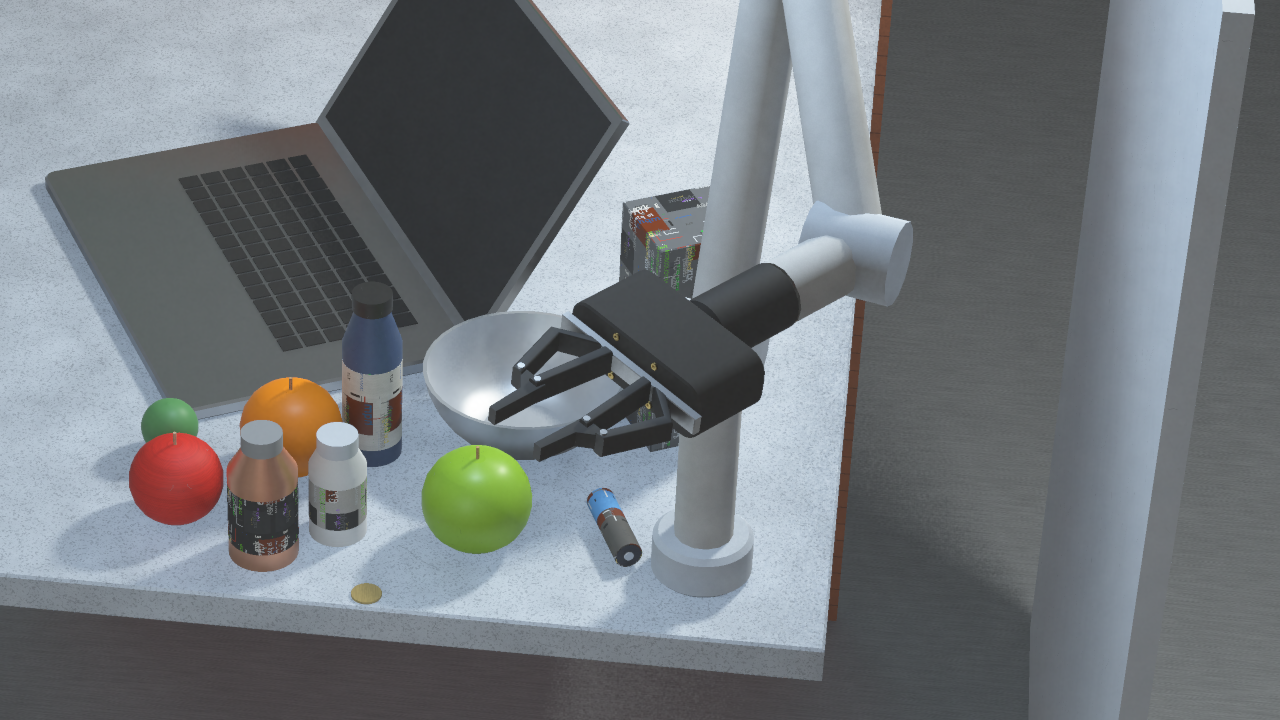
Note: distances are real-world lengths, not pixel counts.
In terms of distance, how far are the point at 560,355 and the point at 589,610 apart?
0.901 feet

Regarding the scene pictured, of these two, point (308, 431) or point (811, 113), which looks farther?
point (308, 431)

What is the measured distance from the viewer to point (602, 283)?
3.089m

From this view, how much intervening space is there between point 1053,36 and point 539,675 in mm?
1471

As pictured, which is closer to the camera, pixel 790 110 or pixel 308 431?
pixel 308 431

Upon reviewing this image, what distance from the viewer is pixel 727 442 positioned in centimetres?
270.4

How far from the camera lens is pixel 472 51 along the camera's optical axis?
310.0 centimetres

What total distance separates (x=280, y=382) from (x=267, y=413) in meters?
0.032

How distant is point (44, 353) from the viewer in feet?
9.772

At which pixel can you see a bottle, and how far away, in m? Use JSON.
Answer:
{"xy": [373, 374], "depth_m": 2.827}

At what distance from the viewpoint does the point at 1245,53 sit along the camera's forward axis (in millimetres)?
2403

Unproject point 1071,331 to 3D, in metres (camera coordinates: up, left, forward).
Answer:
(0.028, -0.418, 3.722)

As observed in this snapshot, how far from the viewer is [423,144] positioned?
10.222 feet

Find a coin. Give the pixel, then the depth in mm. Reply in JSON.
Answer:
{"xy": [366, 593], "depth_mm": 2750}

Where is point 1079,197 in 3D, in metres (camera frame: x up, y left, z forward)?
(0.198, -0.535, 4.684)

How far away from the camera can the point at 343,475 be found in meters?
2.761

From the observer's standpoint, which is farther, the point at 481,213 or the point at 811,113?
the point at 481,213

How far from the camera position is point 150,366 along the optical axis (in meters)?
2.952

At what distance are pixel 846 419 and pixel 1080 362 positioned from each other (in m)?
0.374
